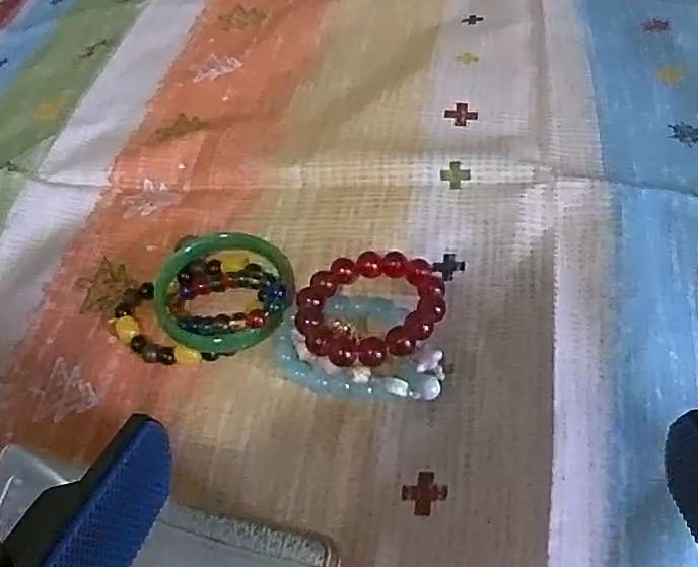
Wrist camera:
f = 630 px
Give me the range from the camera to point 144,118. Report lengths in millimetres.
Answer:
426 mm
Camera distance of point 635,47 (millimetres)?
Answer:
387 mm
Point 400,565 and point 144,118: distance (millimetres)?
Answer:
346 mm
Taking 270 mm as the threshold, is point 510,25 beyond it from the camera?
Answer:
yes
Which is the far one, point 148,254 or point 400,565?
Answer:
point 148,254
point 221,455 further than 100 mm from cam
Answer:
yes
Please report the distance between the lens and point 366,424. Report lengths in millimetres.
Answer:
271 mm
